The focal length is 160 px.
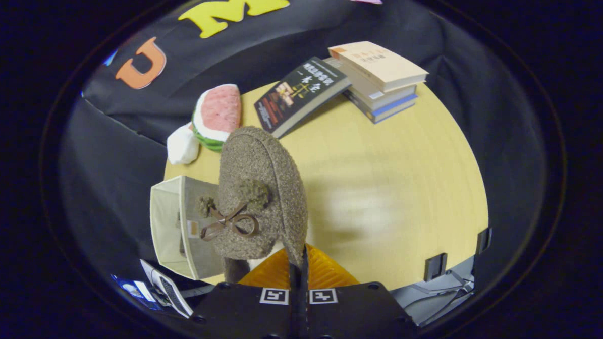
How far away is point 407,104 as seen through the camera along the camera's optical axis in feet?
1.118

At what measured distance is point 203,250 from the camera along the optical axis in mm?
259

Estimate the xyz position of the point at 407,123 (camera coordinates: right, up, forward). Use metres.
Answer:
(0.284, 0.145, 0.354)

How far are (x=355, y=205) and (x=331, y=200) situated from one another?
0.182 feet

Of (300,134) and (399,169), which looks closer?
(399,169)

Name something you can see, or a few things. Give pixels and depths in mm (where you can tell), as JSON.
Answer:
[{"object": "watermelon-slice plush", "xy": [218, 116], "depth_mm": 407}, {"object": "brown fuzzy shoe", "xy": [259, 192]}, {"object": "round wooden table", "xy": [390, 192], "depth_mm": 309}, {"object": "dark book", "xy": [299, 93], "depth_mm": 375}, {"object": "storage box", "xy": [166, 220]}]

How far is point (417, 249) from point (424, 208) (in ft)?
0.344

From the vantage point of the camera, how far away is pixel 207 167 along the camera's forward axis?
1.620 ft

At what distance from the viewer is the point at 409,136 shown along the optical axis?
0.341 metres

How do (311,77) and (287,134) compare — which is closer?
(311,77)

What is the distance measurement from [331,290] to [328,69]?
45.7 cm

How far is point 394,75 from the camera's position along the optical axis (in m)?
0.251

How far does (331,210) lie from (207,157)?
1.527 ft

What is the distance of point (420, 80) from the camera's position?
0.252 m

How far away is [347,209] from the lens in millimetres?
325

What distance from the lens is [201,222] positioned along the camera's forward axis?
0.290 metres

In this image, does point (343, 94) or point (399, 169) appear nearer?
point (399, 169)

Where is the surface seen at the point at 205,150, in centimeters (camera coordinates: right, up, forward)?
(-35.9, 8.4, 53.0)
